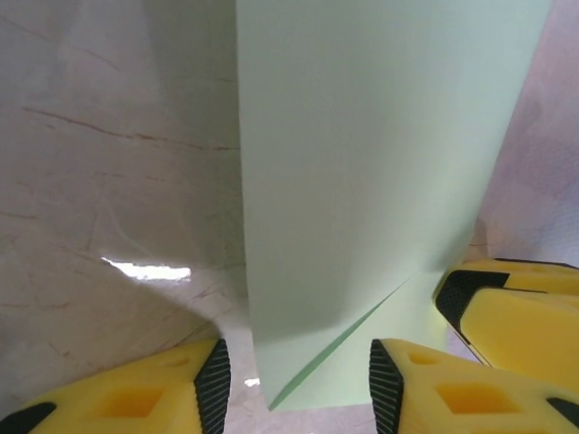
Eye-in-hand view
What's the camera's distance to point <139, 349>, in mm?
80 mm or so.
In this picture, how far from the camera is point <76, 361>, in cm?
Approximately 7.3 cm.
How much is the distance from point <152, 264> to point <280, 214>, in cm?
Close to 2.7 cm.
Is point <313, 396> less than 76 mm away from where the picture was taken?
no
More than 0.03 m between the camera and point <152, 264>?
yes
